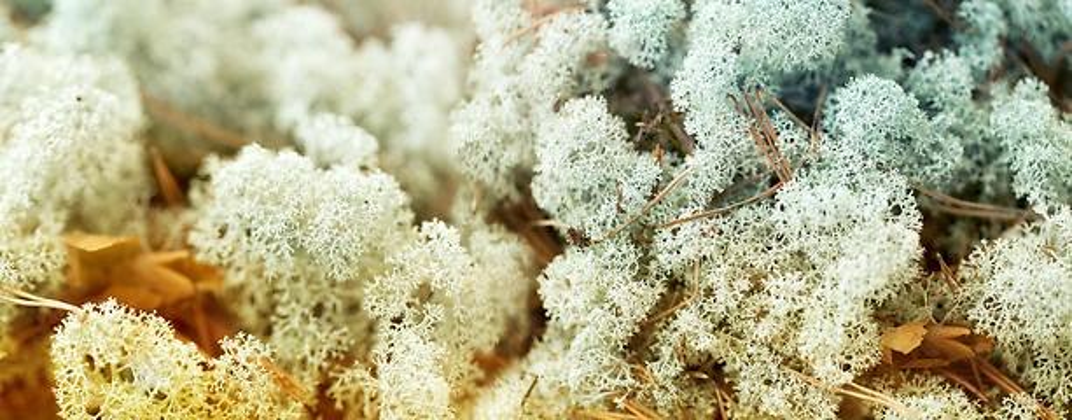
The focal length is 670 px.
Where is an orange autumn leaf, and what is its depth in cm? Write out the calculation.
Pixel: (133, 272)
Edge pixels: (67, 258), (217, 287)
Apparent size = √((217 - 67)² + (287 - 258)²) = 153 px
Real size ≈ 4.7 cm
Depth = focal length × real size / apparent size = 670 × 4.7 / 153 = 20.6 cm
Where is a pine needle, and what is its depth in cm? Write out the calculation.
Pixel: (649, 205)
Edge pixels: (593, 242), (698, 163)
Apparent size = √((698 - 593)² + (242 - 163)²) = 131 px
Real size ≈ 3.6 cm
Depth = focal length × real size / apparent size = 670 × 3.6 / 131 = 18.4 cm
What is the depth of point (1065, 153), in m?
0.18
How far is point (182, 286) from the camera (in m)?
0.21
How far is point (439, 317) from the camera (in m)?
0.19
